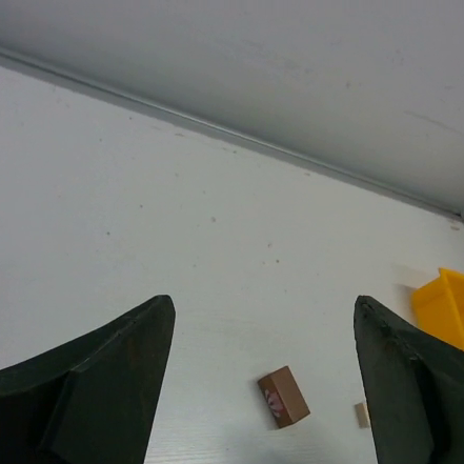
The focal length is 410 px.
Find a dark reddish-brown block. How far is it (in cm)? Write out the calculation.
Pixel: (280, 389)
Endpoints: (271, 372), (295, 421)
Apparent span = sqrt((295 - 271)**2 + (421 - 372)**2) = 55 px
Real span ~ 5.6 cm
Distance from the camera = focal length * real span / apparent span = 410 * 5.6 / 55 = 41.7 cm
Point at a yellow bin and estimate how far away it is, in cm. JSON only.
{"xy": [456, 310], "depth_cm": 59.4}
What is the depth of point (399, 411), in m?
0.095
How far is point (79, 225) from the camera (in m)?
0.440
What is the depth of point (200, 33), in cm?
53.3
